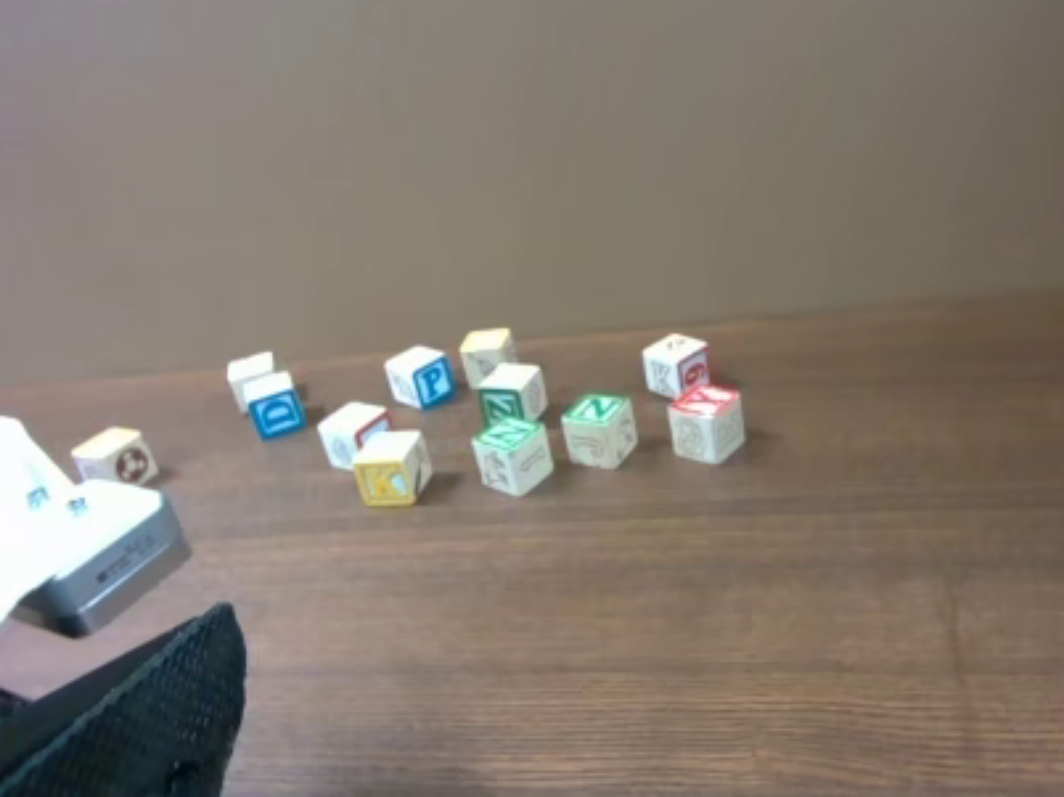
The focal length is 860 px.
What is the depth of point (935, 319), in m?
0.588
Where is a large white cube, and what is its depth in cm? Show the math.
Pixel: (512, 448)
Opposite edges: (477, 456), (551, 456)
Span in pixels = 551 − 477 = 74 px
Real span ≈ 4.0 cm
Distance = focal length × real span ÷ span in pixels = 860 × 4.0 ÷ 74 = 46.5 cm
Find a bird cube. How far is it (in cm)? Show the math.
Pixel: (705, 414)
Opposite edges: (706, 387), (706, 462)
Span in pixels = 462 − 387 = 75 px
Real span ≈ 4.0 cm
Distance = focal length × real span ÷ span in pixels = 860 × 4.0 ÷ 75 = 45.9 cm
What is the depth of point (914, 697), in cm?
31.0
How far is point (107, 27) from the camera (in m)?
0.590
